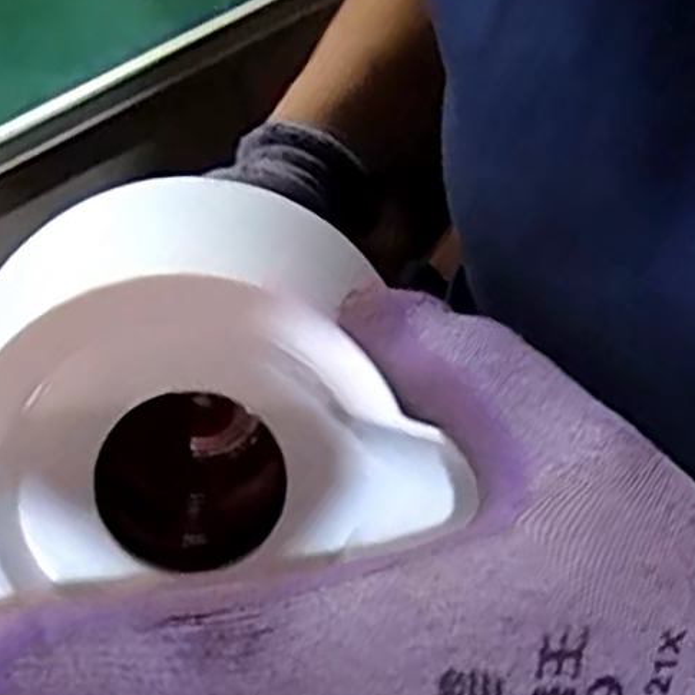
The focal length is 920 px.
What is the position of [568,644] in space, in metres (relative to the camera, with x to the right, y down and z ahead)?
(0.038, 0.051, 0.151)

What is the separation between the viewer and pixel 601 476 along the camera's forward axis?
0.163m

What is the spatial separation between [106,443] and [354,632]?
2.98 inches

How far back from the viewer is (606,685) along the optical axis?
0.497 ft

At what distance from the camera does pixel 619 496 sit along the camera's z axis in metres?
0.162

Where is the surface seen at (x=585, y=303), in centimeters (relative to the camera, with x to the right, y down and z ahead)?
(5.9, -1.0, 22.7)

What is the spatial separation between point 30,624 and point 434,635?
0.064m

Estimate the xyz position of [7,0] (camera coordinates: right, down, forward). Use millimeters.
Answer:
(-211, -212, 607)

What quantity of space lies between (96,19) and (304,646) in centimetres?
55.3

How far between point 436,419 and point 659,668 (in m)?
0.061

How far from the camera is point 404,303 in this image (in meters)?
0.185

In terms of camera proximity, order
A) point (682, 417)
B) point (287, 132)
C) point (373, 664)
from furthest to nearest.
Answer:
1. point (287, 132)
2. point (682, 417)
3. point (373, 664)

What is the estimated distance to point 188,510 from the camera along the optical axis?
0.207m

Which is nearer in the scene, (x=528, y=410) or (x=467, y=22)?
(x=528, y=410)

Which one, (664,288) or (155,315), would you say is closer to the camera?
(155,315)

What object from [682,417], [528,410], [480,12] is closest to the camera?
[528,410]

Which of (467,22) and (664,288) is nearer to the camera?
(664,288)

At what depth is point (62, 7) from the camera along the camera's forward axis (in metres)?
0.591

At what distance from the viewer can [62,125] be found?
0.480m

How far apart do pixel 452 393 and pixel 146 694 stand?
76 millimetres

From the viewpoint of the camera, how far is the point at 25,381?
0.171 m

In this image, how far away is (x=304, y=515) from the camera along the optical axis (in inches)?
7.96

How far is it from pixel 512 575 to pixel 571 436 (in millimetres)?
29
